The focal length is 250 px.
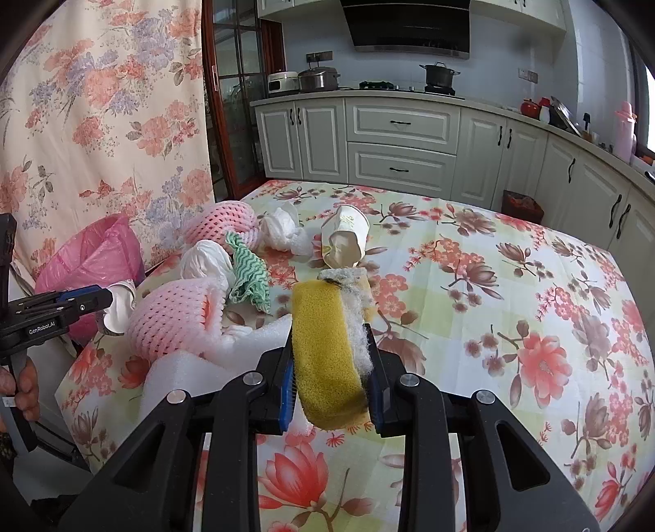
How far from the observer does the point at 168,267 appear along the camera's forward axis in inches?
13.16

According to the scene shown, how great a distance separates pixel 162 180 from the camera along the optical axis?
0.556 metres

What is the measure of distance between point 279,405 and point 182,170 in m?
0.755

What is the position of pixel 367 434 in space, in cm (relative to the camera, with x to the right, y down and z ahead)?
(2.9, 12.2, 15.7)

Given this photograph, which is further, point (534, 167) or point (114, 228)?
point (534, 167)

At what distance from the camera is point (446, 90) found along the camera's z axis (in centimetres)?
121.4

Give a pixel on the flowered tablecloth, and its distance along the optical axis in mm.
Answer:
(511, 287), 250 mm

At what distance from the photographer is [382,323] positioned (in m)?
0.234

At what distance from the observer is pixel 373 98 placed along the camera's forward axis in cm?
129.7

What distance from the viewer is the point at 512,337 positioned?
200 millimetres

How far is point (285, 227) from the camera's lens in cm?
31.2

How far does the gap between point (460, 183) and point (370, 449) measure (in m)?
1.652

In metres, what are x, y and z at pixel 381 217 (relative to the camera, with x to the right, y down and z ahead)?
(0.082, -0.082, 0.382)

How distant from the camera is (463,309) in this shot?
23.5cm

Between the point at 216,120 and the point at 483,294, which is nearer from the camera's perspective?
the point at 483,294

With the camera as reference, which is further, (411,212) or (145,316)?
(411,212)

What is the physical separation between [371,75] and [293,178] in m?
1.108

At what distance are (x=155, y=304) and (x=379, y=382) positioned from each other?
0.178 meters
